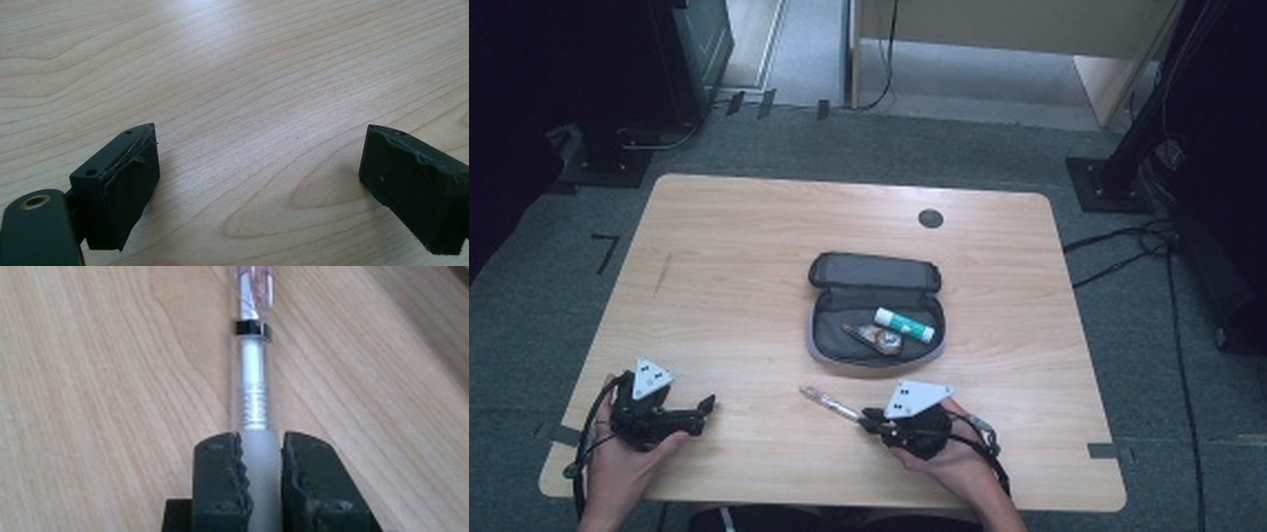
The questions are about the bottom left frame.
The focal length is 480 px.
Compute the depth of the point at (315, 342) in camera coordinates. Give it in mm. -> 143 millimeters
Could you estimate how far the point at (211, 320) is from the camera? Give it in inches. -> 5.9 inches
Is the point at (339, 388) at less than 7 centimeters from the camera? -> no
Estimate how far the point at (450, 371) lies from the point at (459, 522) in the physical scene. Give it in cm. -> 4.5 centimeters
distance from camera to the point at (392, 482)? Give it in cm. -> 11.5 centimeters
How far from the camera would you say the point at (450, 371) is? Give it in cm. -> 13.6 centimeters
